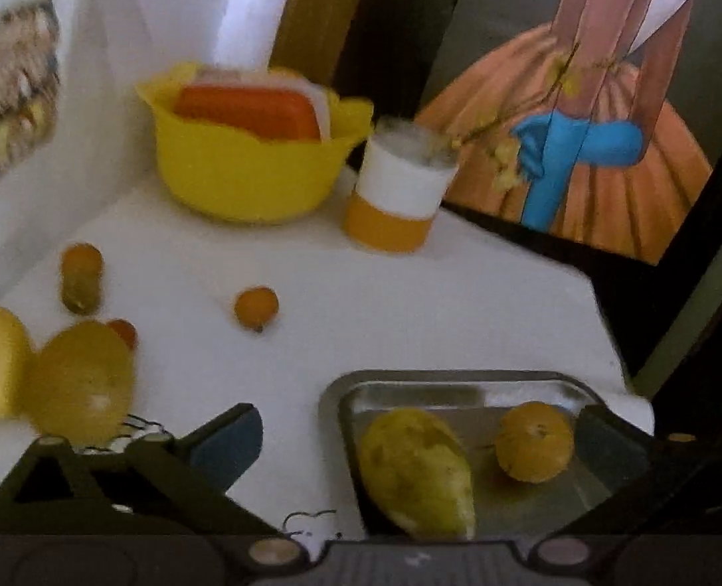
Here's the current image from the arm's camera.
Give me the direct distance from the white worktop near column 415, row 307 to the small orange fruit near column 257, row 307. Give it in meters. 0.136
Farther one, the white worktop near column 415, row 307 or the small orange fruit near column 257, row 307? white worktop
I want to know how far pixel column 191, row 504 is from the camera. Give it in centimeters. 7.5
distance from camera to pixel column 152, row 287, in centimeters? 32.6
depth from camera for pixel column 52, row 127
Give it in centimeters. 27.1
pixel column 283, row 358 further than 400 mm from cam No.
